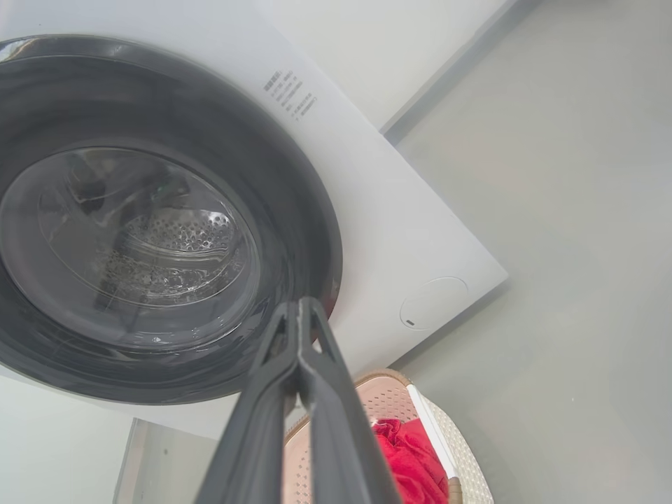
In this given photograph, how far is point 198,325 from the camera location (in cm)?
47.7

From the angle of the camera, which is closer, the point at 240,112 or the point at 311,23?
the point at 240,112

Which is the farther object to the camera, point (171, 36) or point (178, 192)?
point (178, 192)

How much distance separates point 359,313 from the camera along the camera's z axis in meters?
0.54

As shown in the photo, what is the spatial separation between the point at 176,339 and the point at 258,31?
0.40 metres

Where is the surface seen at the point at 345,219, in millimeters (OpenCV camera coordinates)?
(10, -39, 425)

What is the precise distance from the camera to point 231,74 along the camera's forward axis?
11.88 inches

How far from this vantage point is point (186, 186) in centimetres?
38.9

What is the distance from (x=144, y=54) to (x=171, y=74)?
2.3 centimetres

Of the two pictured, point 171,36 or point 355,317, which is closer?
point 171,36

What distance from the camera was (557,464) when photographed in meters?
0.41

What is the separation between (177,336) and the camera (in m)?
0.47

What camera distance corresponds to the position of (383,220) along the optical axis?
44.6cm

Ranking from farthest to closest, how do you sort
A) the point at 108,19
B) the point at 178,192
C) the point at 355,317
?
the point at 355,317, the point at 178,192, the point at 108,19

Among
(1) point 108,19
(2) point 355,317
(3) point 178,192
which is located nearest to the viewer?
(1) point 108,19

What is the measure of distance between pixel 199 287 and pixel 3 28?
33.7 cm

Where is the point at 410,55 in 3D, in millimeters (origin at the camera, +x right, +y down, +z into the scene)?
(180, -483, 906)

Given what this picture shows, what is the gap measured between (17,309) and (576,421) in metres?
0.67

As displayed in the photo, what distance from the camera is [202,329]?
47.8cm

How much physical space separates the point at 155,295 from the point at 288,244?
0.751 ft

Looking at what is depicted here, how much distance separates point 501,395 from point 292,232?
14.96 inches

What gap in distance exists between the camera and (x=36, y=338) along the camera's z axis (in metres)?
0.37

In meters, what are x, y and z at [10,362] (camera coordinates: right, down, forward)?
(-0.383, 0.129, 0.346)
